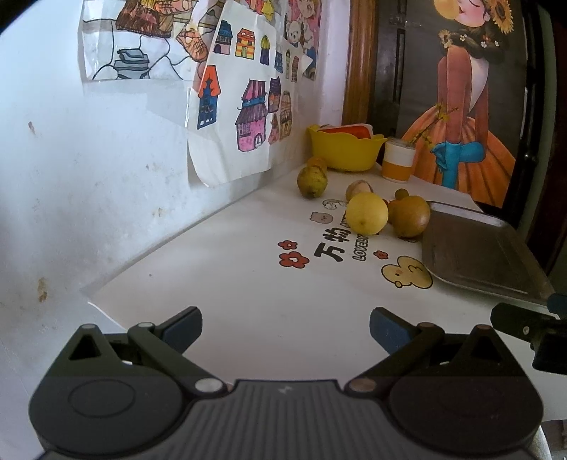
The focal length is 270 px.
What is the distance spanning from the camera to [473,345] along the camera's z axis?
6.9cm

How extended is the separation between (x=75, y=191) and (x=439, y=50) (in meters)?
1.155

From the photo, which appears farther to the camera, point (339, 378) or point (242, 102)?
point (242, 102)

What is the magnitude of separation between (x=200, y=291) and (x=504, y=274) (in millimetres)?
374

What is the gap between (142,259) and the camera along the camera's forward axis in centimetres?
23.4

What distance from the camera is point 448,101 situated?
76.1cm

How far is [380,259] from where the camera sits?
285 millimetres

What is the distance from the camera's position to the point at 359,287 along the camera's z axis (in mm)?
238

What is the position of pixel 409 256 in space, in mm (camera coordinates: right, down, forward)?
(150, 14, 295)

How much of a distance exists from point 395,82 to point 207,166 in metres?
0.872

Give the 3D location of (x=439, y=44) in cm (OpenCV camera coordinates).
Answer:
(59.2, -77.4, 65.3)

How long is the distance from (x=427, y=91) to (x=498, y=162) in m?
0.439

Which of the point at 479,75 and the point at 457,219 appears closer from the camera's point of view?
the point at 457,219

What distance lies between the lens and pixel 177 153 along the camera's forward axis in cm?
25.8

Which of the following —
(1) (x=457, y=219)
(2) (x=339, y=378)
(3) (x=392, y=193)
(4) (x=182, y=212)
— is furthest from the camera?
(3) (x=392, y=193)

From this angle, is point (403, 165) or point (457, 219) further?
point (403, 165)

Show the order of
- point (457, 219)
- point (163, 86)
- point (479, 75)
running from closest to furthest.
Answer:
point (163, 86)
point (457, 219)
point (479, 75)

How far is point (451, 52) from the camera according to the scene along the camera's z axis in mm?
656

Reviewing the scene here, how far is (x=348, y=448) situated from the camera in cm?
3.7

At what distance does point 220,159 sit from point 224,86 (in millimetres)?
99

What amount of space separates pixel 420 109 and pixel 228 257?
3.133ft

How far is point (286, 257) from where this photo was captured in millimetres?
272

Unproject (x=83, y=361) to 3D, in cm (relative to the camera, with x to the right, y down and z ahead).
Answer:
(-6.1, 3.5, 5.6)
